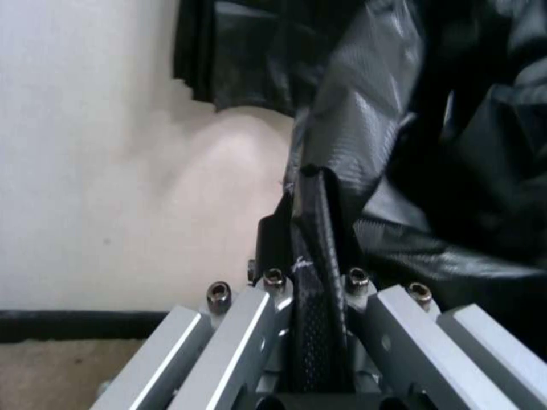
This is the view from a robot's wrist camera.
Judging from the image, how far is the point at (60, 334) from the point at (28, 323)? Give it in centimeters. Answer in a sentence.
The segment joining the point at (60, 334) and the point at (28, 323) has a length of 4.4 cm.

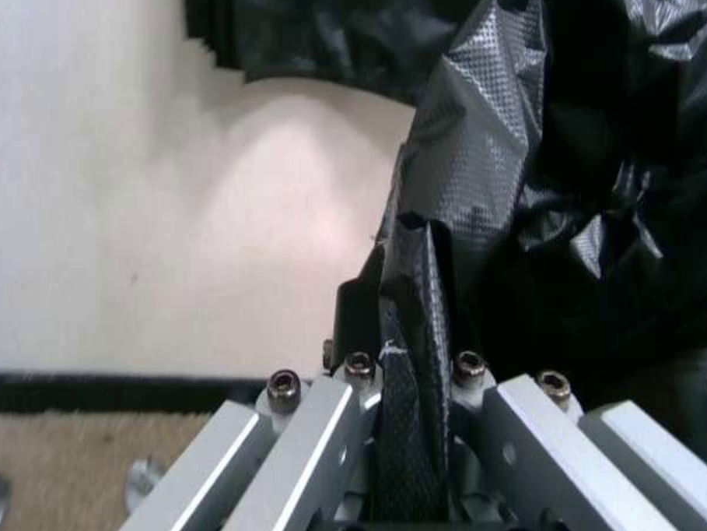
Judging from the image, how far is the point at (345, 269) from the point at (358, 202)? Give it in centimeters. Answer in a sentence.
The segment joining the point at (345, 269) and the point at (358, 202) has a length of 7.2 cm.

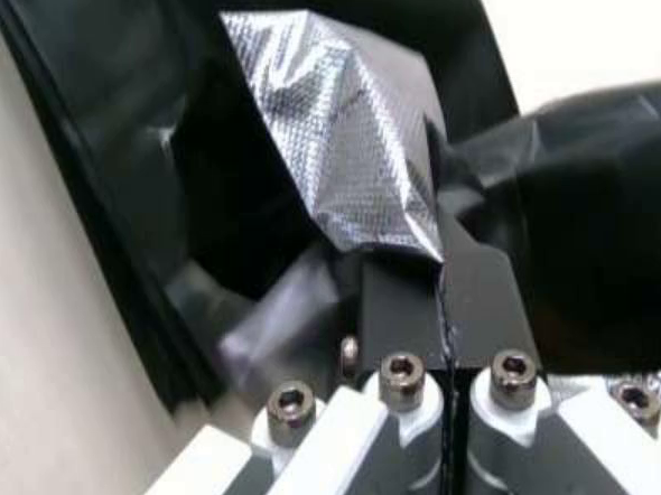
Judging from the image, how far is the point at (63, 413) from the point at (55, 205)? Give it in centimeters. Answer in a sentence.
The segment joining the point at (63, 413) and the point at (55, 205) has a length of 11.5 cm.

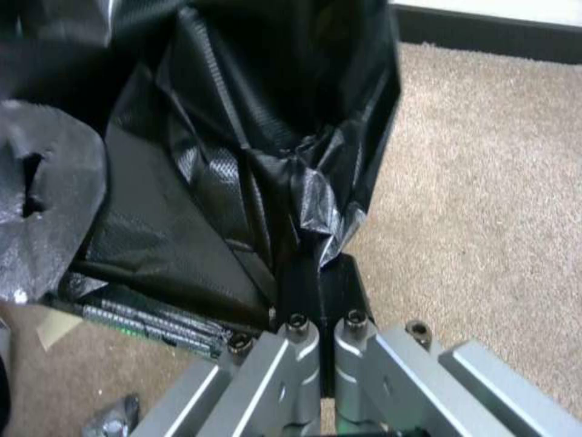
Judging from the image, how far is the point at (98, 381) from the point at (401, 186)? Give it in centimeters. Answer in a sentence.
The segment joining the point at (98, 381) and the point at (401, 186) has a length of 44.0 cm.

